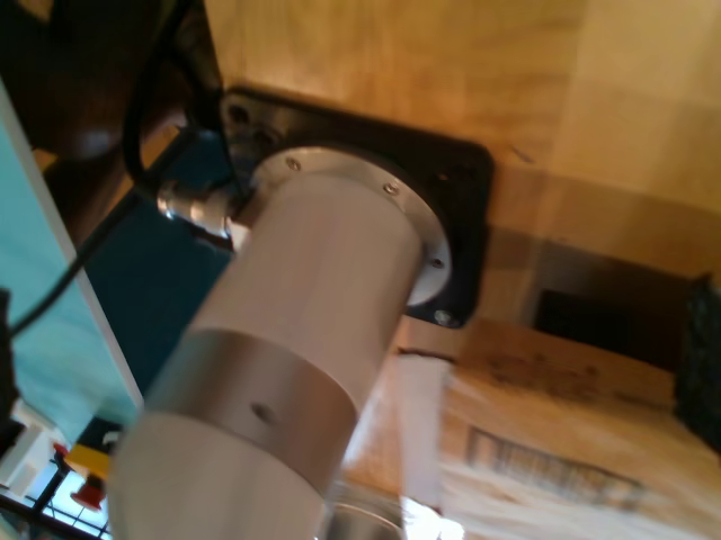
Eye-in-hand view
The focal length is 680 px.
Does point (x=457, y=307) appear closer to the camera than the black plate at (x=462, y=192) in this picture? no
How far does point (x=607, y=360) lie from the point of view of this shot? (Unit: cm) 30.7
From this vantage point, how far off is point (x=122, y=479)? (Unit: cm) 26.0
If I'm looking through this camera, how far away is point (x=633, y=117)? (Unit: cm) 29.0
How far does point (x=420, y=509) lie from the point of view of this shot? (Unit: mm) 525
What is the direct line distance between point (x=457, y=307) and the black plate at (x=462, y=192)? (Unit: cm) 9.6
